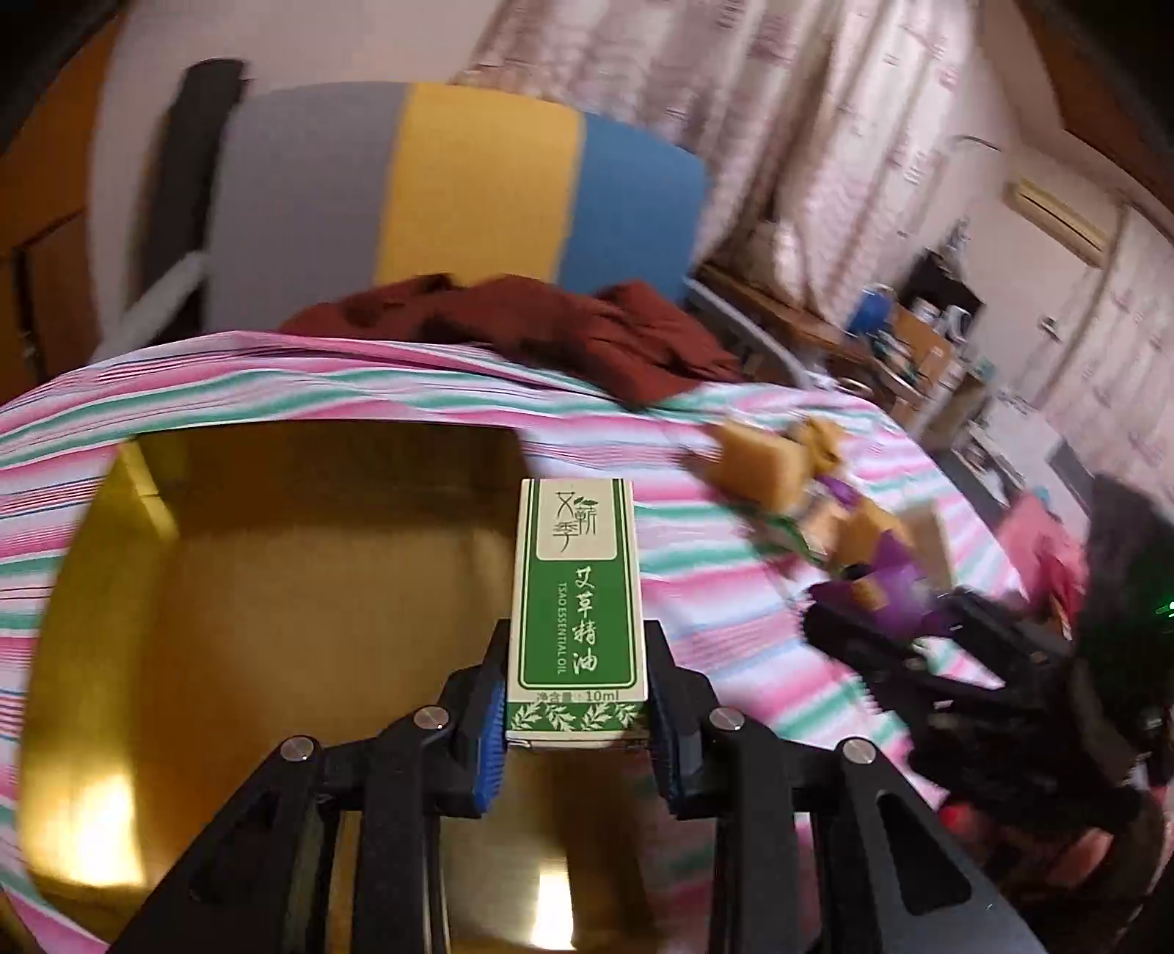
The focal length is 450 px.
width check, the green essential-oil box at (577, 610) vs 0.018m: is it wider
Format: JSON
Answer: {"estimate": true}
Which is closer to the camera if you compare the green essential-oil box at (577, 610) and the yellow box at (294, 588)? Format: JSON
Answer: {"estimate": "green essential-oil box"}
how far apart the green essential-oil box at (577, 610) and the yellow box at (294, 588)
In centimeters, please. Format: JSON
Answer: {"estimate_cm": 18.5}
